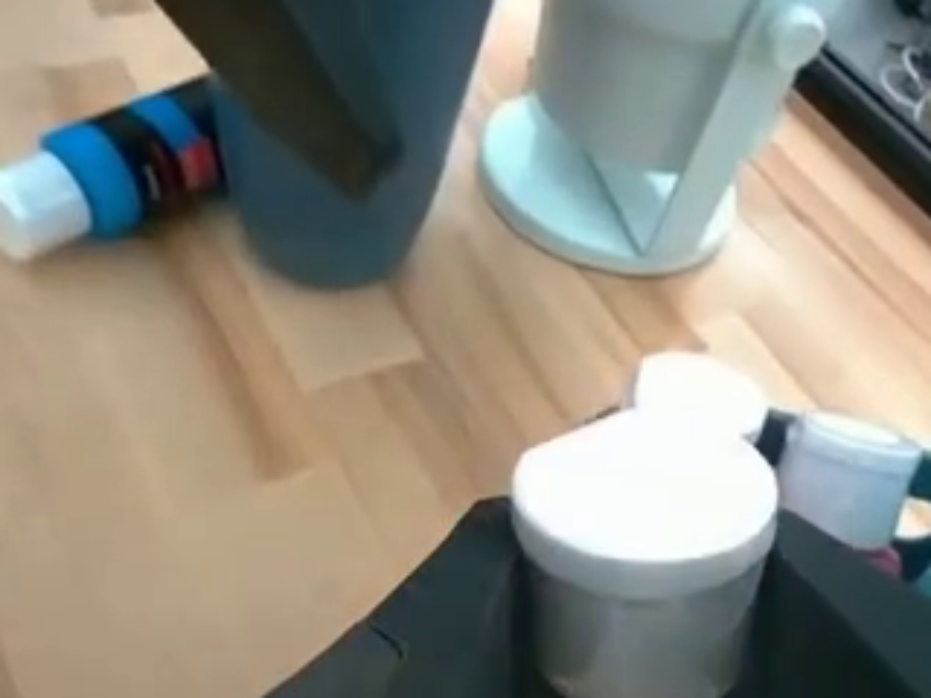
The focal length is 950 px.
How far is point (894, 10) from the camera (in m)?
2.49
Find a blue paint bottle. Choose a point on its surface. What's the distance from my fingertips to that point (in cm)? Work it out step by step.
Where the fingertips would meet: pixel (656, 596), depth ≈ 10.9 cm
Blue paint bottle: pixel (123, 167), depth ≈ 28.2 cm
Forward = object depth - fingertip depth = 28.2 - 10.9 = 17.3 cm
Right of the fingertips ≈ -14.3 cm
Down from the fingertips ≈ -9.9 cm
Distance = sqrt(forward^2 + right^2 + down^2) = sqrt(17.3^2 + (-14.3)^2 + (-9.9)^2) = 24.5 cm
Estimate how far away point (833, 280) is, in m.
0.38
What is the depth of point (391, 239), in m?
0.30
